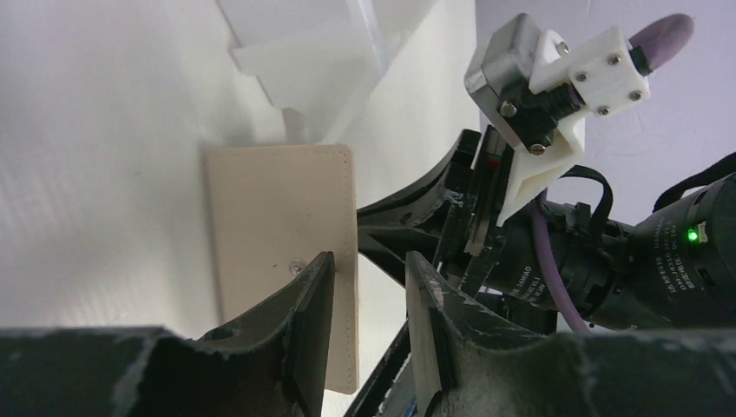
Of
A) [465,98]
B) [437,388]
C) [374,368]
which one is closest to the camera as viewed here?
[437,388]

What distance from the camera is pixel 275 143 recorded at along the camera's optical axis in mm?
214

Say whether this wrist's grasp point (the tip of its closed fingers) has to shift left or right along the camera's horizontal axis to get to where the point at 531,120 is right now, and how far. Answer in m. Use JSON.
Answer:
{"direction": "right", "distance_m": 0.061}

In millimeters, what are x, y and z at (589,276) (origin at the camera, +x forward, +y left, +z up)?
(184, -107, -33)

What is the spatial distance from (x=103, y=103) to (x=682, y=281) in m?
0.231

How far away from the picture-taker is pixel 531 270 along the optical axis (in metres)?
0.188

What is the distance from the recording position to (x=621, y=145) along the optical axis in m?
0.619

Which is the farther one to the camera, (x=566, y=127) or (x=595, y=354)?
(x=566, y=127)

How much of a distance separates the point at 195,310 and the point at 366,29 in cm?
14.4

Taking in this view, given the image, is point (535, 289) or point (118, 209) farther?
point (535, 289)

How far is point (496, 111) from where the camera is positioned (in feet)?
0.463

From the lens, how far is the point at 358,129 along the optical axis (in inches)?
11.71

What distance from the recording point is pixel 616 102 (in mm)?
126

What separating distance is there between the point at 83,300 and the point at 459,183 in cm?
15.7

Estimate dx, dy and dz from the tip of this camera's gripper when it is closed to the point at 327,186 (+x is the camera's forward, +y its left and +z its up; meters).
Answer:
(0.000, 0.016, 0.028)

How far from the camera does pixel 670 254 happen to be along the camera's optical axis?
152mm

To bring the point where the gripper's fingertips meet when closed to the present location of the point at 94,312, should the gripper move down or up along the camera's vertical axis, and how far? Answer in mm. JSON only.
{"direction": "down", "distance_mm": 19}

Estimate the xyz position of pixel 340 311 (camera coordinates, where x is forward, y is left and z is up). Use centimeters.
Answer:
(15.3, 1.4, -4.2)

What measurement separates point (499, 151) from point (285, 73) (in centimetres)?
11.1

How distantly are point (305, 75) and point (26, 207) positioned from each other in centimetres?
11.7

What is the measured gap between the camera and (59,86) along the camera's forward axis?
122 mm

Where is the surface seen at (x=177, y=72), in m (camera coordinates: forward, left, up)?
(0.159, 0.084, 0.058)

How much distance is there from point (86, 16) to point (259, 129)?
8.7 cm

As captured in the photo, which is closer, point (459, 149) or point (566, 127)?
point (566, 127)

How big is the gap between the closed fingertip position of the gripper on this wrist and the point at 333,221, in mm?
20

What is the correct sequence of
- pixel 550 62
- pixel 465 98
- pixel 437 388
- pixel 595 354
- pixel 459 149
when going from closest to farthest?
pixel 595 354 → pixel 437 388 → pixel 550 62 → pixel 459 149 → pixel 465 98

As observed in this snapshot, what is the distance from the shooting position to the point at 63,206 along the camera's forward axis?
0.409 ft
